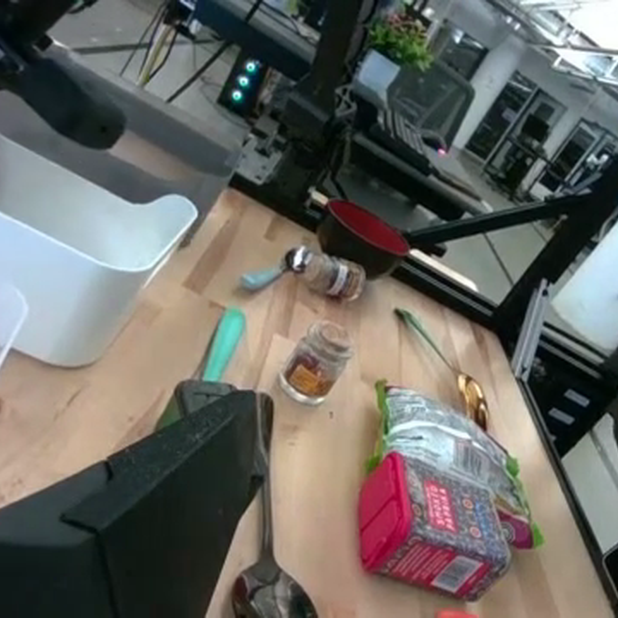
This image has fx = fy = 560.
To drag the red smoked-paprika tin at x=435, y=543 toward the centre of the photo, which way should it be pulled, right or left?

Left.

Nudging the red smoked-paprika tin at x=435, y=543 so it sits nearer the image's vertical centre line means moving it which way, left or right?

Left.

